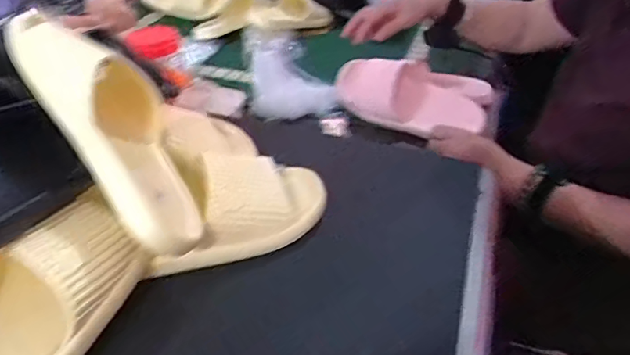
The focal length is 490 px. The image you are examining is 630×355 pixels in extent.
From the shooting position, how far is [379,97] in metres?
0.86

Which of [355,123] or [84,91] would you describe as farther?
[355,123]

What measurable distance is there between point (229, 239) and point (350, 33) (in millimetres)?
655

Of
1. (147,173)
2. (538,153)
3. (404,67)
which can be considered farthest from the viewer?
(538,153)

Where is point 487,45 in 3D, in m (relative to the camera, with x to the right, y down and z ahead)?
(0.375, -0.286, 1.067)

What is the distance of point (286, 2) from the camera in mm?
1214

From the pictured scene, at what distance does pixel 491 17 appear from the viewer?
1.00 metres

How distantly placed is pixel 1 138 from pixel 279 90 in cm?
61.4

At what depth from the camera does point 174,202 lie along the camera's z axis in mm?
420

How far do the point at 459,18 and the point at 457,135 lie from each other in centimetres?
42.8

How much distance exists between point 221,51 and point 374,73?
0.41 m

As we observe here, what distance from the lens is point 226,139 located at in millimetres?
565

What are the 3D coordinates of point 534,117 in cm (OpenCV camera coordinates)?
(47.9, -13.0, 106.8)

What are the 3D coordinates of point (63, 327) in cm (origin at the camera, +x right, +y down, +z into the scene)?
(-17.6, 10.5, 34.4)

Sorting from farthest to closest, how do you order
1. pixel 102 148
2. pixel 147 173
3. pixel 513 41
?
pixel 513 41 → pixel 147 173 → pixel 102 148

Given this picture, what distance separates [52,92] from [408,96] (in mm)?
613

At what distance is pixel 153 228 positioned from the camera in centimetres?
36.9

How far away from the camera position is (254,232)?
0.45m

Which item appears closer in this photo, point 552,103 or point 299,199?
point 299,199

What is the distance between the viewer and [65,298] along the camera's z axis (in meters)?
0.35

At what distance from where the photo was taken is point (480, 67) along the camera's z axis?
3.665 ft

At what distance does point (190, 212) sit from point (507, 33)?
858 mm

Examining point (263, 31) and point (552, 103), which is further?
point (263, 31)
